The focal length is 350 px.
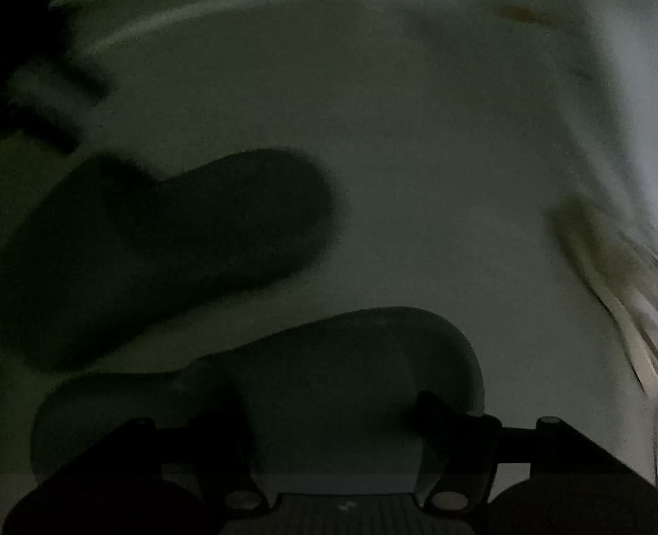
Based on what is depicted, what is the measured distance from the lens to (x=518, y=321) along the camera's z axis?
26.4 centimetres

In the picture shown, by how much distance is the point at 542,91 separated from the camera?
36.8 centimetres

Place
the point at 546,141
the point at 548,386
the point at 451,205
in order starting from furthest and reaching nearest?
1. the point at 546,141
2. the point at 451,205
3. the point at 548,386

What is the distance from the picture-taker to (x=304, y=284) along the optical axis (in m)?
0.237

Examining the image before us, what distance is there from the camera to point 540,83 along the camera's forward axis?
0.365m

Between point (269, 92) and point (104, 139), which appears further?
point (269, 92)

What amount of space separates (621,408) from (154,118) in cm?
55.1

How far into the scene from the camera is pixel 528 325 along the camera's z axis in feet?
0.865

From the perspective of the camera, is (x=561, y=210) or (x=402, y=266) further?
(x=561, y=210)

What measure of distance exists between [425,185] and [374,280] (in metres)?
0.112

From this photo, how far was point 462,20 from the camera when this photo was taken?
42.6 cm

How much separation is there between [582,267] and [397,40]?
0.392 m

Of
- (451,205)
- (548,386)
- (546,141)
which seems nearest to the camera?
(548,386)

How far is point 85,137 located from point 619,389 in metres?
0.593

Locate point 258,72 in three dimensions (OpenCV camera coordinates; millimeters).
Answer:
(-78, -211, 330)

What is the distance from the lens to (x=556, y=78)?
1.115 ft

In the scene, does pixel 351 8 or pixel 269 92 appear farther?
pixel 351 8

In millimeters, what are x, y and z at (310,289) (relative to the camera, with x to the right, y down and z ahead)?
(-12, 15, 237)

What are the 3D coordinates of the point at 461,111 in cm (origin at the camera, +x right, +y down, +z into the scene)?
(15.7, -19.4, 37.5)

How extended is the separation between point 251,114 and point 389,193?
0.148 meters

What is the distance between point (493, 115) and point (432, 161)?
165 mm

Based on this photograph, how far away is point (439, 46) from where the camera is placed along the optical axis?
0.450 metres

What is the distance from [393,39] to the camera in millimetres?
425
